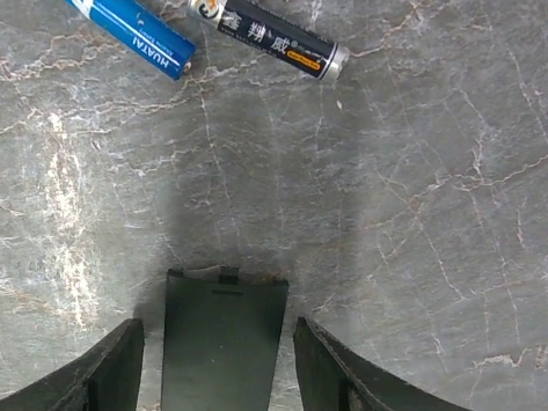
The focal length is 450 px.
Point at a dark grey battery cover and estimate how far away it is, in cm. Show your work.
Position in the image: (224, 322)
Opposite edges: (163, 345), (277, 351)
Span in pixels = sqrt((277 - 163)**2 + (351 - 345)**2) = 114 px
Real span ~ 3.7 cm
Distance from the camera = focal length * real span / span in pixels = 450 * 3.7 / 114 = 14.6 cm
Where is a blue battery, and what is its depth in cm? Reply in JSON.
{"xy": [116, 13], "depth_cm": 10.9}
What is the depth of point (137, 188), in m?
0.135
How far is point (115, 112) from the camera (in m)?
0.127
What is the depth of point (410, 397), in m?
0.084
